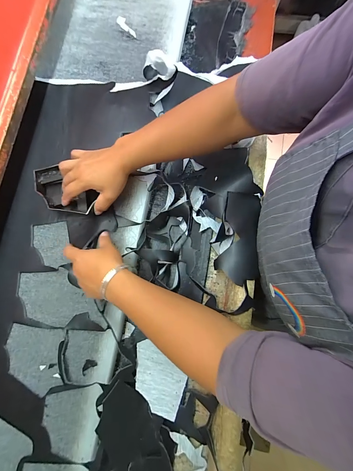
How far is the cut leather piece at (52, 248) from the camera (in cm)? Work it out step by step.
Edges: (56, 222), (56, 268)
True size ≈ 9.2 cm
Size in the image = 268 − 222 = 46 px
Focal length ≈ 220 px
Distance = focal length × true size ÷ size in the image = 220 × 9.2 ÷ 46 = 44.0 cm
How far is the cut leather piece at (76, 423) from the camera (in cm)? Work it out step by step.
Edges: (77, 388), (77, 461)
True size ≈ 12.6 cm
Size in the image = 461 − 388 = 73 px
Distance = focal length × true size ÷ size in the image = 220 × 12.6 ÷ 73 = 38.0 cm
